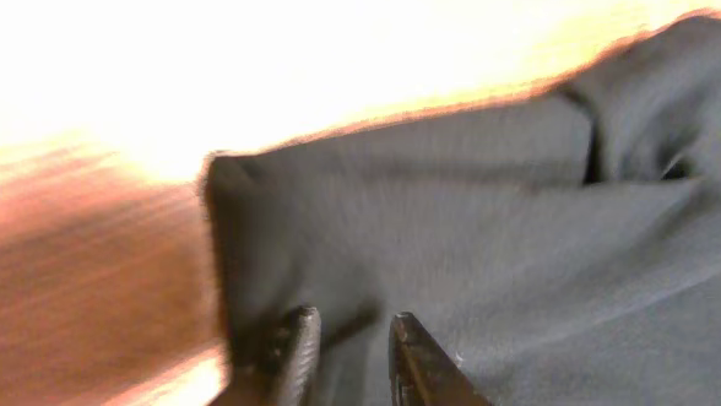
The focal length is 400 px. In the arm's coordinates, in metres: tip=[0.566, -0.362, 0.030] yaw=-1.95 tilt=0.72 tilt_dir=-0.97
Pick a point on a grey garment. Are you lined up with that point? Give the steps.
Grey garment: pixel (534, 221)
Going straight down, the gripper lands at: (320, 311)
Offset right in the picture ≈ 0.078 m
Offset up in the picture ≈ 0.028 m
Picture right, in the arm's axes = (cos(yaw), sin(yaw)) = (cos(-1.95), sin(-1.95)) = (-0.370, -0.929)
Picture up, in the arm's axes = (-sin(yaw), cos(yaw)) = (0.929, -0.370)
Move = offset right · picture right + offset up · picture up = 0.078 · (-0.370, -0.929) + 0.028 · (0.929, -0.370) = (-0.003, -0.083) m
Target = tip + move = (0.566, -0.362) + (-0.003, -0.083) = (0.563, -0.445) m
Distance to move = √((-0.003)² + (-0.083)²) = 0.083 m
Lined up (within 0.02 m)? 0.083 ≥ 0.02, so no
